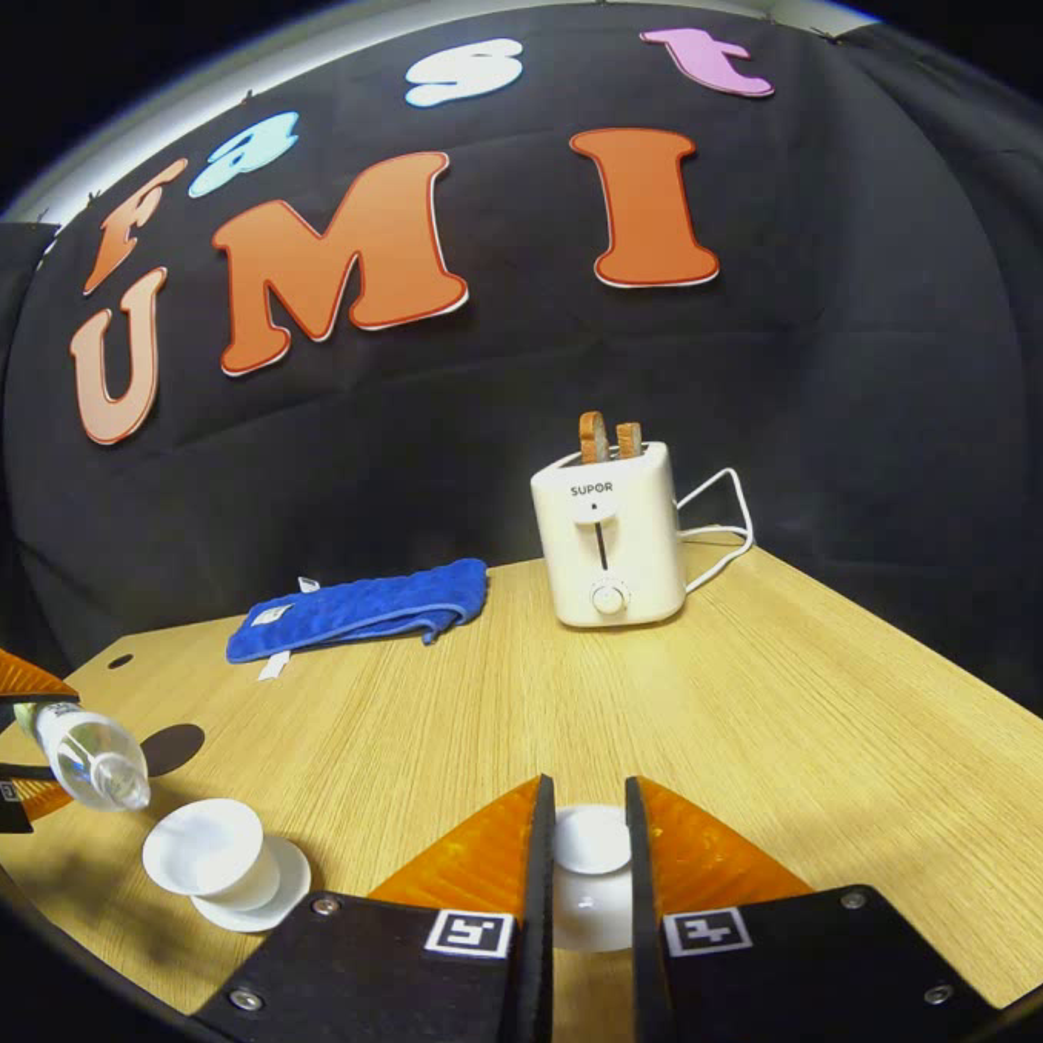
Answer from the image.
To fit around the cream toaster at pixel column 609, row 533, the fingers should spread 12.0 cm.
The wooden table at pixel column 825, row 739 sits 24.1 cm from the camera.
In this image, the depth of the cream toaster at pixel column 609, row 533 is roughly 41.3 cm.
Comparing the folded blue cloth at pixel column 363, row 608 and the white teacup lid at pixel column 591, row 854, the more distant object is the folded blue cloth.
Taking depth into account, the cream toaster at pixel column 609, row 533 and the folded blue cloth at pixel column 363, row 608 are 31.8 cm apart.
